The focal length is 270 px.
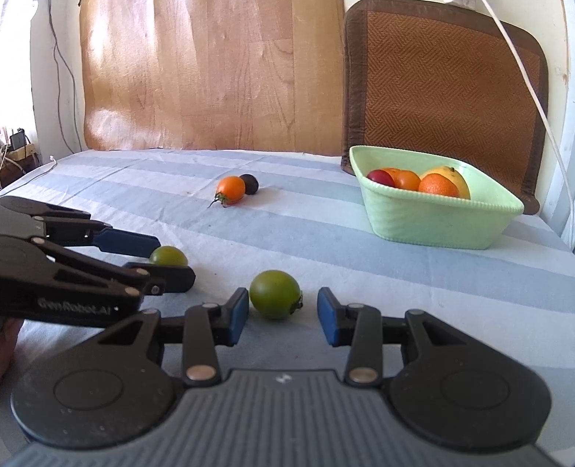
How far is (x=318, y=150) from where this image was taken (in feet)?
1.637

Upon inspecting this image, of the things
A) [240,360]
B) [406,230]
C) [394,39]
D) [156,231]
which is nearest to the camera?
[240,360]

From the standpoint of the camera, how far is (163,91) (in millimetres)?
532

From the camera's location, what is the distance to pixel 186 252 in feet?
0.717

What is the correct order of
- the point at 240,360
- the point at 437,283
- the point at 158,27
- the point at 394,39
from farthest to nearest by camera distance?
the point at 158,27
the point at 394,39
the point at 437,283
the point at 240,360

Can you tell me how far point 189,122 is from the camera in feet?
1.824

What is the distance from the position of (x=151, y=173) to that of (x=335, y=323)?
1.334ft

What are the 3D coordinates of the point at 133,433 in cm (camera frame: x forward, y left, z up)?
(3.5, 2.8, -3.7)

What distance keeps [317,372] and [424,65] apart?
462mm

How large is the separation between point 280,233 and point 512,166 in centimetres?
44.5

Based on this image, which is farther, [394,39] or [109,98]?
[109,98]

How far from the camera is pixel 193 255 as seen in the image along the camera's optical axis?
0.215m

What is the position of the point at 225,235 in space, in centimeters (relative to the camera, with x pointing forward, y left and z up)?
(24.1, 5.6, -0.2)

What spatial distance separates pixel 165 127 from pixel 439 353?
26.72 inches

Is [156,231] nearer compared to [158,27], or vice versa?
[156,231]

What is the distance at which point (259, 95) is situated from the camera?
478 mm

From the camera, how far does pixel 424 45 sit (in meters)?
0.317

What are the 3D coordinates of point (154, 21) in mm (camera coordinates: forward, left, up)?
(436, 302, 488)

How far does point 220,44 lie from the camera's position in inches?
17.31

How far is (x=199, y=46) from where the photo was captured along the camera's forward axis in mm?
452

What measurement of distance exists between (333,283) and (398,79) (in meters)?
0.366

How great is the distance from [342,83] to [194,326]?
0.459 m

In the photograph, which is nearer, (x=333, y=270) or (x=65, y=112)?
(x=333, y=270)
